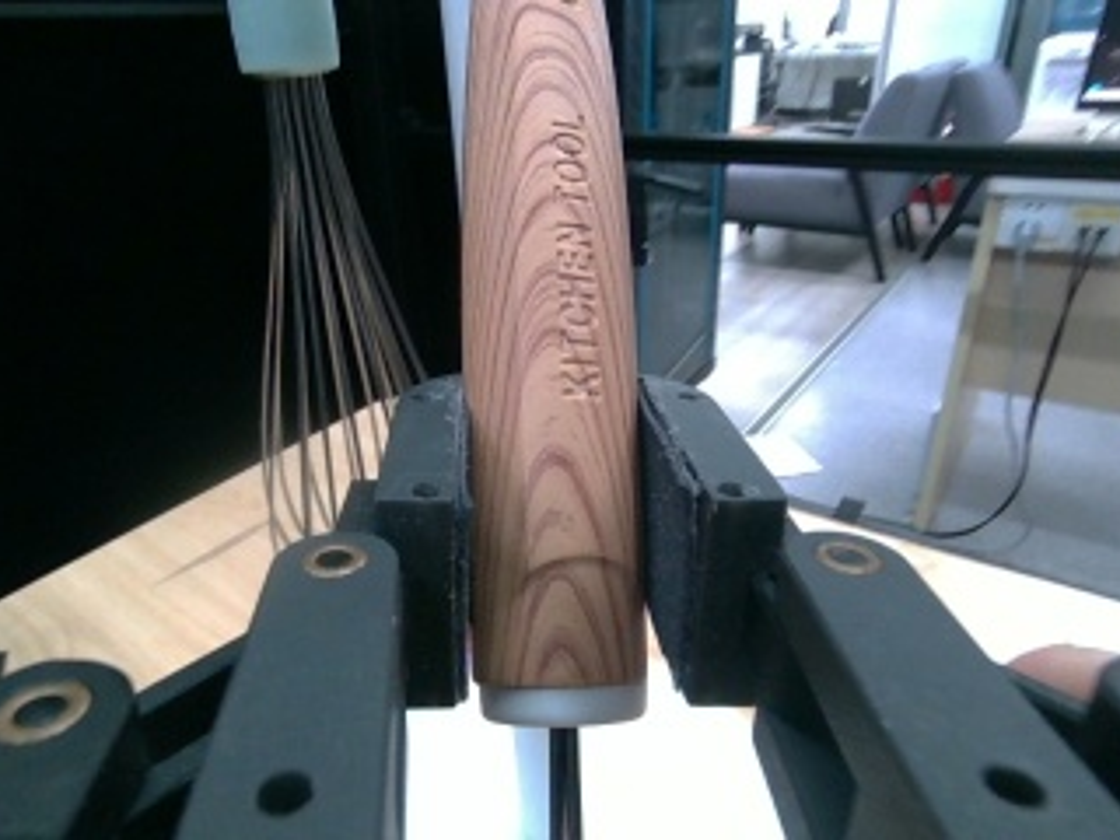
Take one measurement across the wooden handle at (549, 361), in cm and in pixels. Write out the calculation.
Real size ≈ 2.2 cm
Endpoints: (463, 364), (635, 359)
Apparent size = √((635 - 463)² + (364 - 359)²) = 172 px
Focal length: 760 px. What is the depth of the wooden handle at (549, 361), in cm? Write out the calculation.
Depth = focal length · real size / apparent size = 760 · 2.2 / 172 = 9.7 cm
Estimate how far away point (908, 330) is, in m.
2.54
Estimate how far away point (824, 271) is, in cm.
319.4
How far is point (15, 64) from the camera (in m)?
0.98
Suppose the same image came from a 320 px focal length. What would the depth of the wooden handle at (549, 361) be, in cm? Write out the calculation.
Depth = focal length · real size / apparent size = 320 · 2.2 / 172 = 4.1 cm
